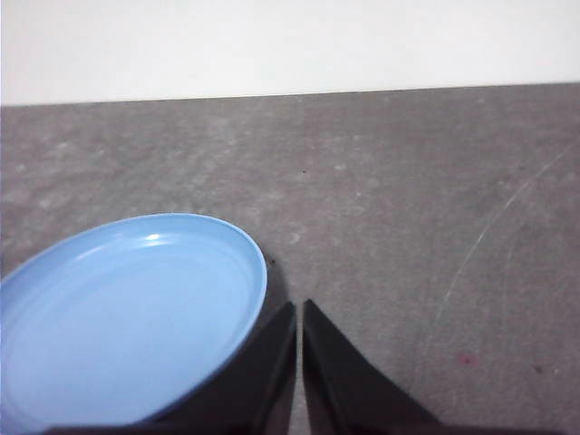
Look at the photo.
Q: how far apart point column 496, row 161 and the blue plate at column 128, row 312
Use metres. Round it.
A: 0.39 m
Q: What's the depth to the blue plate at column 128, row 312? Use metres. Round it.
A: 0.30 m
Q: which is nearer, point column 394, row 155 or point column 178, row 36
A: Point column 394, row 155
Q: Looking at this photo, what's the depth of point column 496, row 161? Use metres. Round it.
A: 0.44 m
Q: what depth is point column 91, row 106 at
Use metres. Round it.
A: 0.75 m
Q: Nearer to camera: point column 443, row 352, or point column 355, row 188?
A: Point column 443, row 352
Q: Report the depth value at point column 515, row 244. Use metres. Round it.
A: 0.32 m
